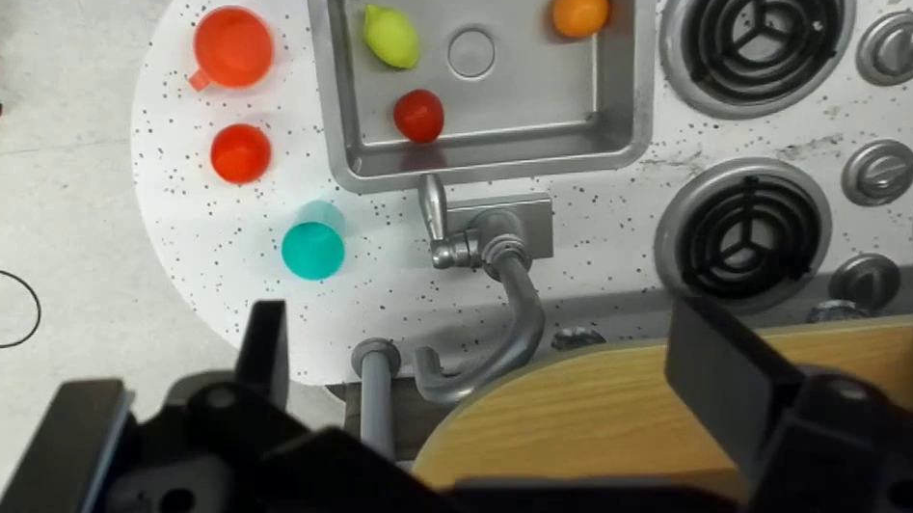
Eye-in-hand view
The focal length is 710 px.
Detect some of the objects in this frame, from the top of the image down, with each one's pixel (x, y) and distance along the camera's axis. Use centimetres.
yellow lemon: [388, 33]; 56.4 cm
red cup: [233, 47]; 49.8 cm
red tomato: [418, 115]; 58.7 cm
red cup: [240, 153]; 53.6 cm
black stove burner: [755, 235]; 56.4 cm
metal faucet: [496, 240]; 51.9 cm
teal cup: [312, 248]; 51.8 cm
silver stove knob: [868, 282]; 57.4 cm

